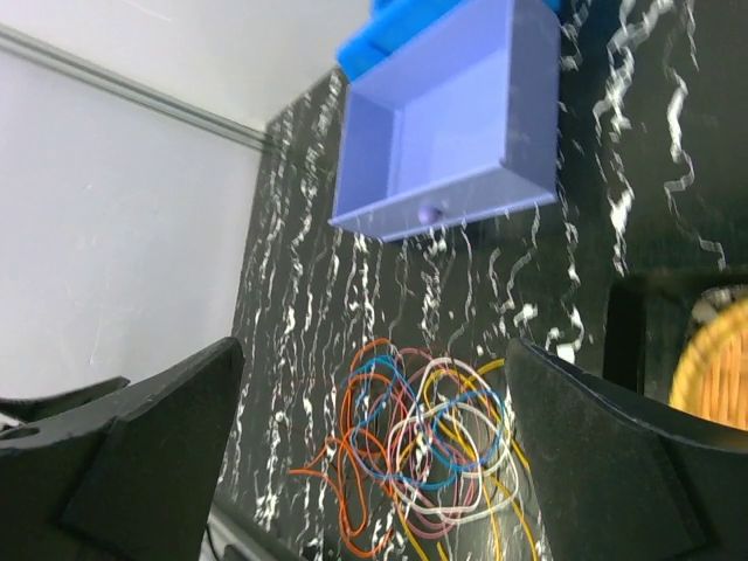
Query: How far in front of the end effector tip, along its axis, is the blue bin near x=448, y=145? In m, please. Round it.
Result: About 0.34 metres, forward only.
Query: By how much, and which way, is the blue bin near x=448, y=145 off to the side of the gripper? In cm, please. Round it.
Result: 8 centimetres to the right.
